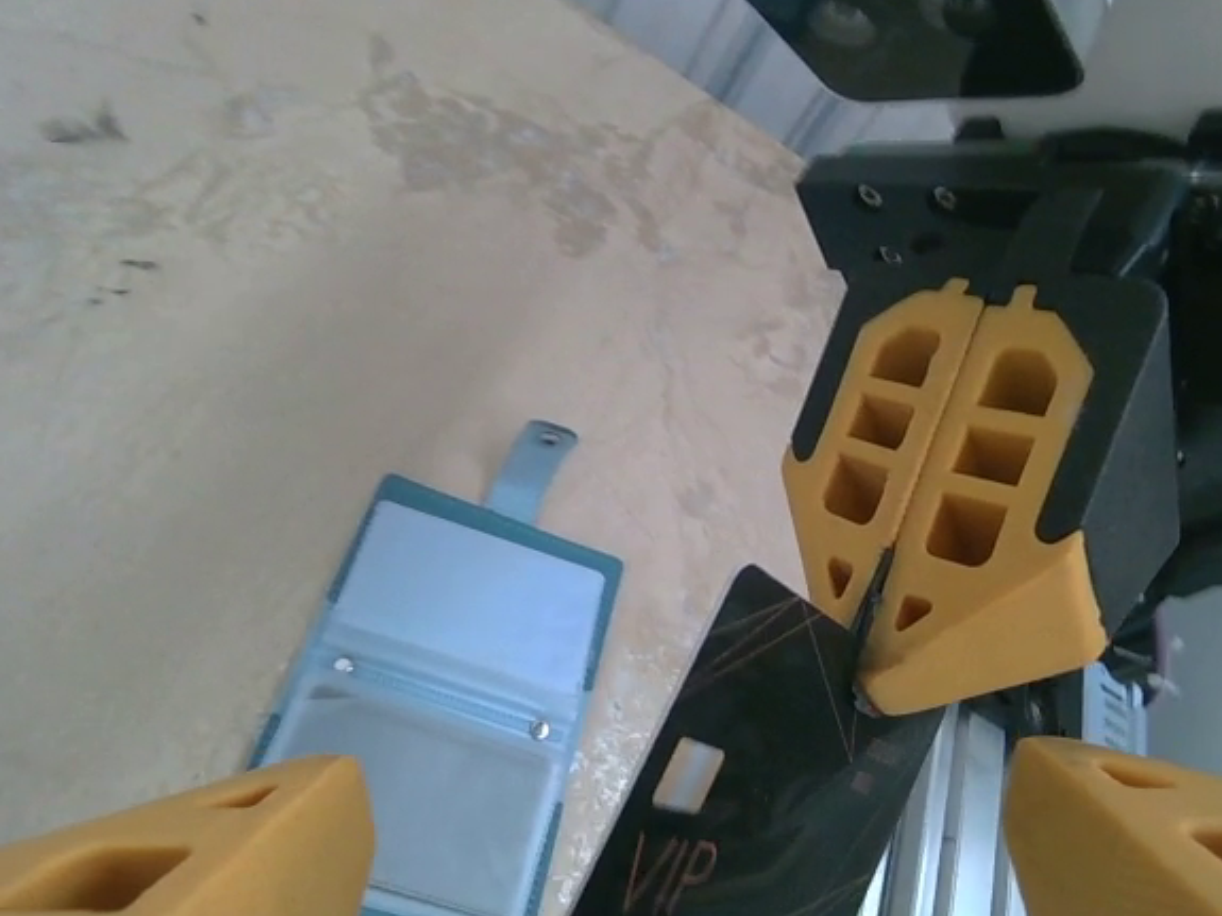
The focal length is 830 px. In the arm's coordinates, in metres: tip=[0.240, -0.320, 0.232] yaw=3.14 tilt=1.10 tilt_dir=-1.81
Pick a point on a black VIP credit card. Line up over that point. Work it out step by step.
Black VIP credit card: at (744, 825)
Going straight down, the gripper lands at: (657, 791)
Offset right in the image ≈ 0.019 m
Offset up in the image ≈ 0.000 m
Image right, in the arm's axes = (cos(yaw), sin(yaw)) = (cos(3.14), sin(3.14)) = (-1.000, 0.002)
Image up, in the arm's axes = (-sin(yaw), cos(yaw)) = (-0.002, -1.000)
Move = offset right × image right + offset up × image up = 0.019 × (-1.000, 0.002) + 0.000 × (-0.002, -1.000) = (-0.019, 0.000) m
Target = tip + move = (0.240, -0.320) + (-0.019, 0.000) = (0.221, -0.320) m
Length of the move = √((-0.019)² + 0.000²) = 0.019 m
Lined up already (within 0.02 m)? 0.019 < 0.02, so yes
